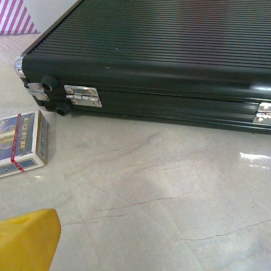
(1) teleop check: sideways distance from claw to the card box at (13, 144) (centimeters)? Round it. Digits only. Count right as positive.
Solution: -14
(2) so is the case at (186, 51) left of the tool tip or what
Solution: no
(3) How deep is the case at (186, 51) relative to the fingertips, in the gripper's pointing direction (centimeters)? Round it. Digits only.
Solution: 14
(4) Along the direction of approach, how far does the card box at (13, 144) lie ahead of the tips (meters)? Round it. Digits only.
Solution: 0.10
